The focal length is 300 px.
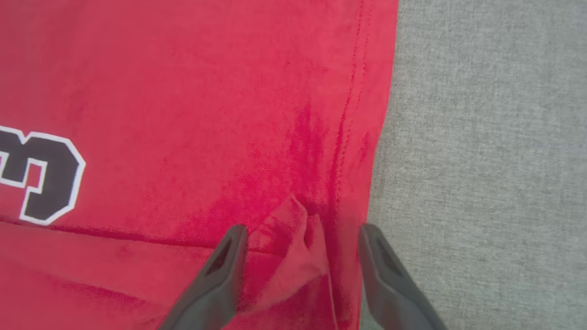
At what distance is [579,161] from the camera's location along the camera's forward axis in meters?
0.123

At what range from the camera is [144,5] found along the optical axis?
15.9cm

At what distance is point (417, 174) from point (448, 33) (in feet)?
0.222

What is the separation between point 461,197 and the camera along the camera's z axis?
0.124 metres

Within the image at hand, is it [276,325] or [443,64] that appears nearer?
[276,325]

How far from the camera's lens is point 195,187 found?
0.440 feet

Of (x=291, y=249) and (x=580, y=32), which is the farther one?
(x=580, y=32)

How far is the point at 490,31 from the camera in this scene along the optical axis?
14.2cm

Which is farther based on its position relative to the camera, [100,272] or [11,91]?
[11,91]

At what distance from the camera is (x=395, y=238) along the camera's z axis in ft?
0.401

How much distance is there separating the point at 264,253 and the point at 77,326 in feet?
0.296

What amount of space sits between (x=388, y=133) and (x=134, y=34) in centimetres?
13.0

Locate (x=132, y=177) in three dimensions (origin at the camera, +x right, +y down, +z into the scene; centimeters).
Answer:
(-7.3, 0.6, 13.8)

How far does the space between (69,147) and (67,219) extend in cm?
3.4

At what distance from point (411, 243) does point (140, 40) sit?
157 millimetres

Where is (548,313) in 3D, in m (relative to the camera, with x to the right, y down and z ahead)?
(0.100, 0.058, 0.109)

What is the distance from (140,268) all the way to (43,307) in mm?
51

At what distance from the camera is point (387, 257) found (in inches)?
3.38

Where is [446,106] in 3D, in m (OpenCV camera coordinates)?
(0.066, -0.025, 0.134)

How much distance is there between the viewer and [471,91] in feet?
0.443

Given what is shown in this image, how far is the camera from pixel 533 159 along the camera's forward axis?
125 millimetres
